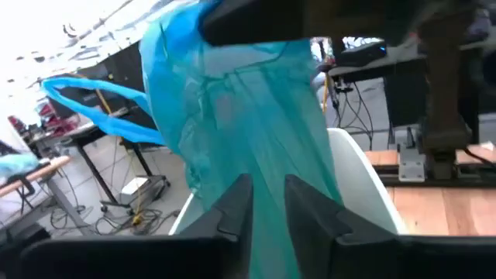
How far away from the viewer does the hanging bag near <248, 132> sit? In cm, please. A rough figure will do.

Around 14 cm

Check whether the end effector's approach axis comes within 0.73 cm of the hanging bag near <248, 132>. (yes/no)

No

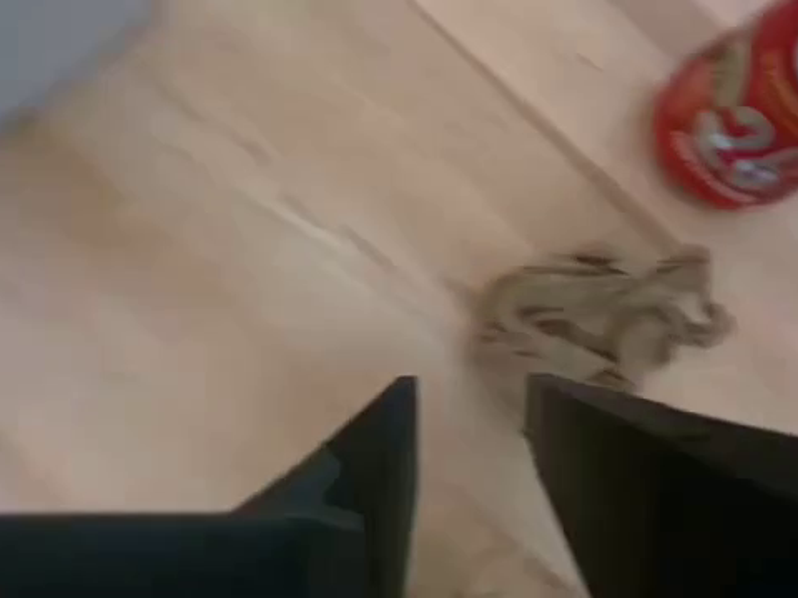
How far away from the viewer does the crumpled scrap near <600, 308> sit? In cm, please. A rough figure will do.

Around 20 cm

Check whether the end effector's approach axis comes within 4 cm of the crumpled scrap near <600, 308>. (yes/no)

No

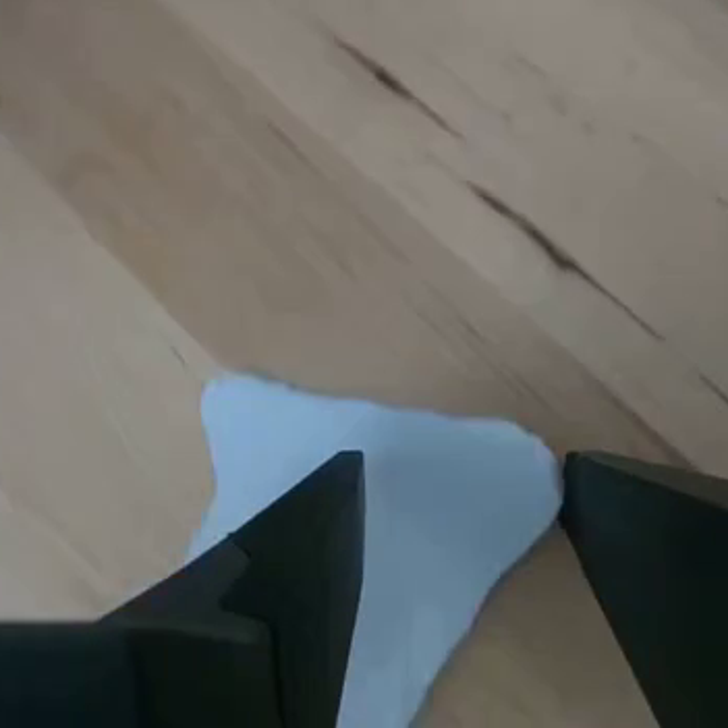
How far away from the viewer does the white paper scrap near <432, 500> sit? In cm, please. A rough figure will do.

Around 10 cm

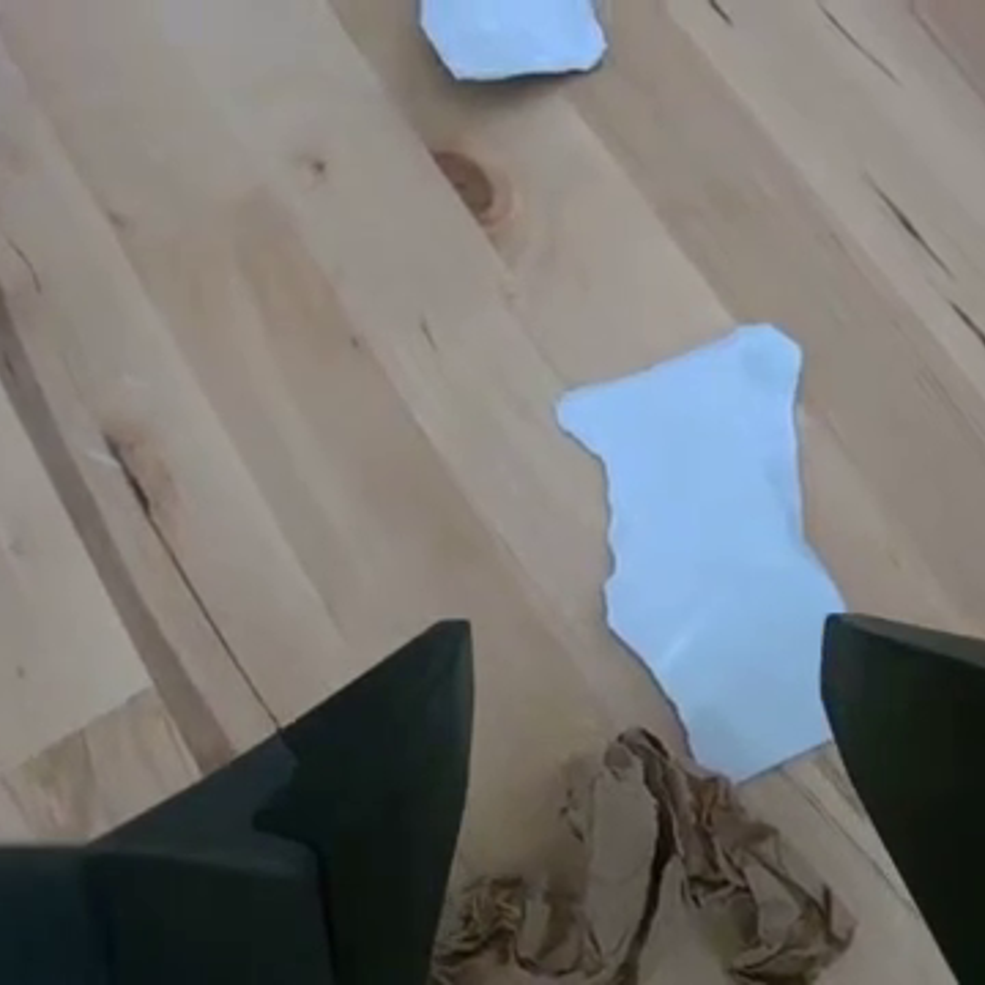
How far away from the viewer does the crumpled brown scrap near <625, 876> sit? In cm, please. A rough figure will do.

Around 20 cm

